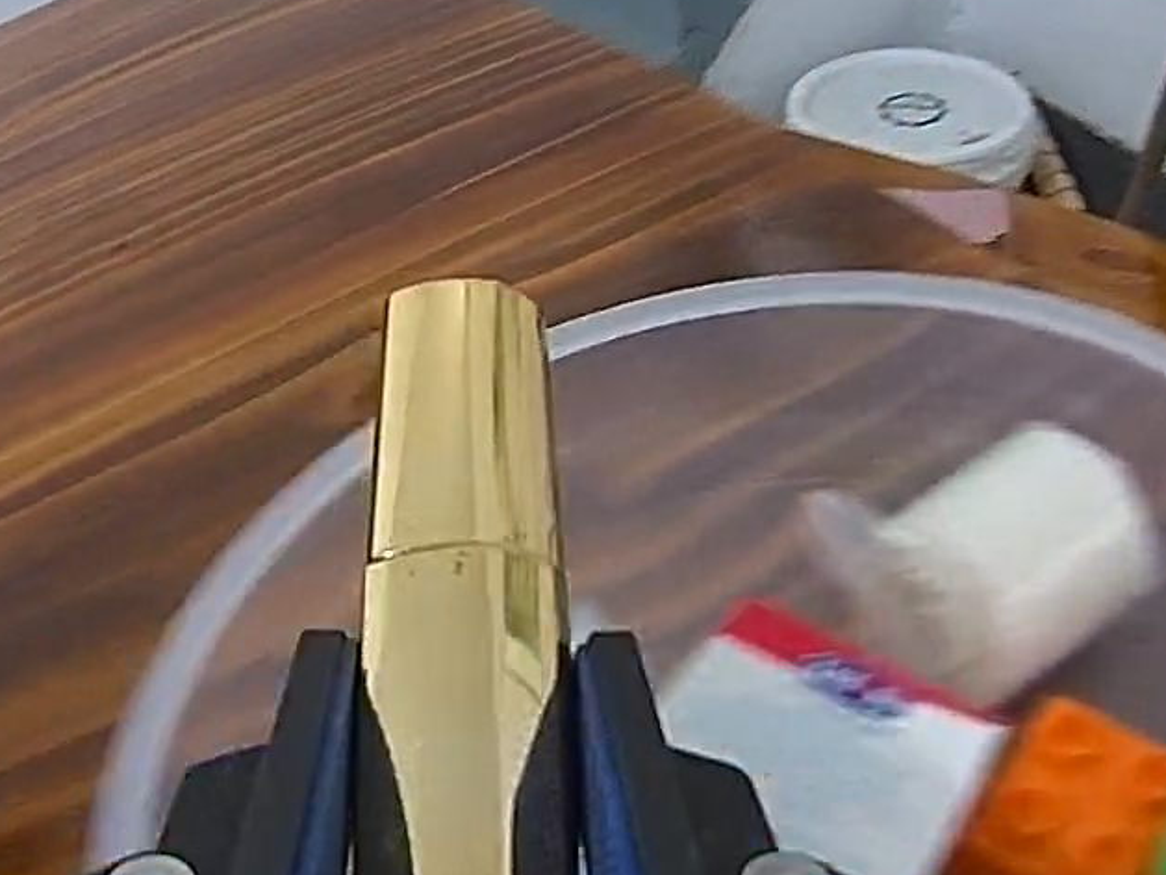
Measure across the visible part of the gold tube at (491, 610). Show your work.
Real size ≈ 2.1 cm
Edge pixels: (362, 610), (566, 610)
Size in pixels = 566 - 362 = 204 px
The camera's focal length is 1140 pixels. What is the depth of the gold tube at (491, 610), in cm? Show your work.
Depth = focal length × real size / size in pixels = 1140 × 2.1 / 204 = 11.7 cm
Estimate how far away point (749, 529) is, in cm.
23.4
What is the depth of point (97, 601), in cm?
26.7
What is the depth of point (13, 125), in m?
0.568
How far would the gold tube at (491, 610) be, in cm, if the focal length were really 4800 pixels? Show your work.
Depth = focal length × real size / size in pixels = 4800 × 2.1 / 204 = 49.4 cm
